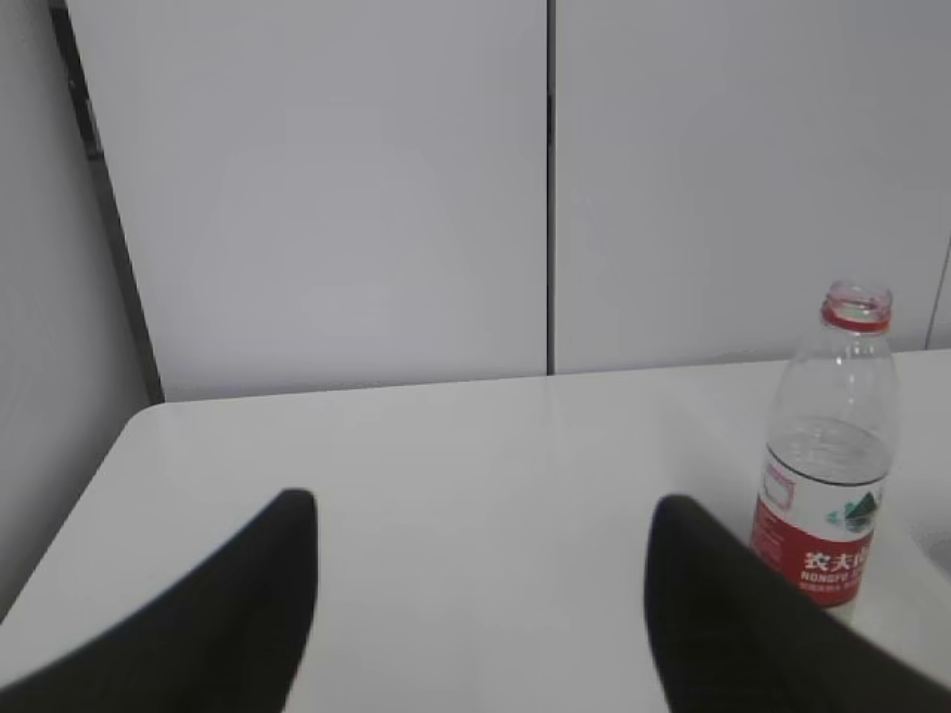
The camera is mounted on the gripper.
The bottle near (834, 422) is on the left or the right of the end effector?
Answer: right
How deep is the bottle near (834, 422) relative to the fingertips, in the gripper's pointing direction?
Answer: 9.2 in
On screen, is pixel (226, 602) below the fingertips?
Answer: yes
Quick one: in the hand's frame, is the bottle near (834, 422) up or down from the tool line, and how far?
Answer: down by 4.1 in
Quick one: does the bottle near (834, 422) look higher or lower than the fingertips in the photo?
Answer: higher
